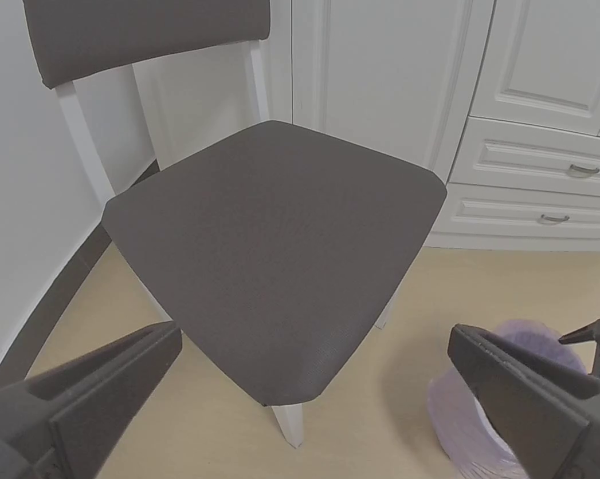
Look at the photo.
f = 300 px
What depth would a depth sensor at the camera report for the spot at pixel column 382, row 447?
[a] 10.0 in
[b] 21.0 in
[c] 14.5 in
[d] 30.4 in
[b]
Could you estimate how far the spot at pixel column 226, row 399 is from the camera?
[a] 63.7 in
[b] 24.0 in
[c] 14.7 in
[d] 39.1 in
[b]
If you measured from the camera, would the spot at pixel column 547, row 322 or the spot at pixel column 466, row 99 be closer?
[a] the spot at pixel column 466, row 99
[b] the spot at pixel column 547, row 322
[a]
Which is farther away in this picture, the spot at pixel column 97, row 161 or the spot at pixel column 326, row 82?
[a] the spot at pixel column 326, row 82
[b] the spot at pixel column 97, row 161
[a]
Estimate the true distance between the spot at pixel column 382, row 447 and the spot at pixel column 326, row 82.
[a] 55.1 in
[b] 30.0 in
[b]
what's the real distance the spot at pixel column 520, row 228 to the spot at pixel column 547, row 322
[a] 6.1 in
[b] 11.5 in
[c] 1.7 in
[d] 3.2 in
[b]
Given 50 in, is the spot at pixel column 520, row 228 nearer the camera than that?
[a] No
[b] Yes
[b]
